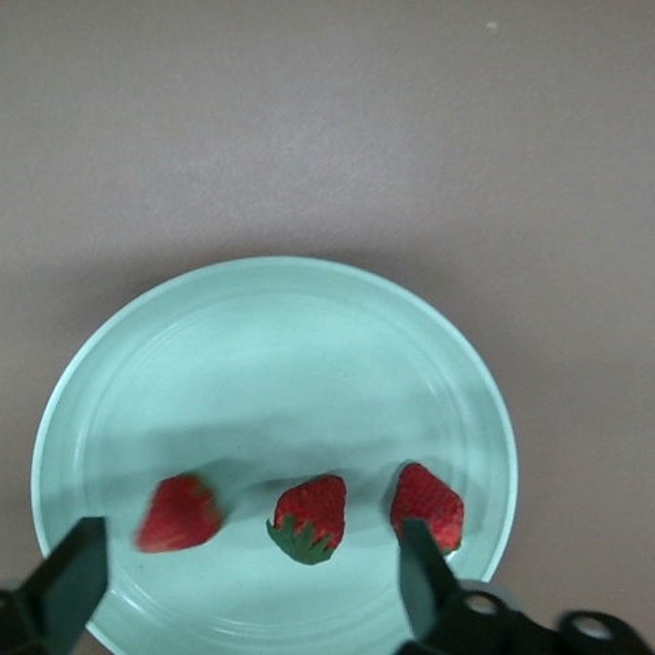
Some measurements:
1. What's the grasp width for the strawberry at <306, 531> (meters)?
0.029 m
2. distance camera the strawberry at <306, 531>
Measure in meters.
0.212 m
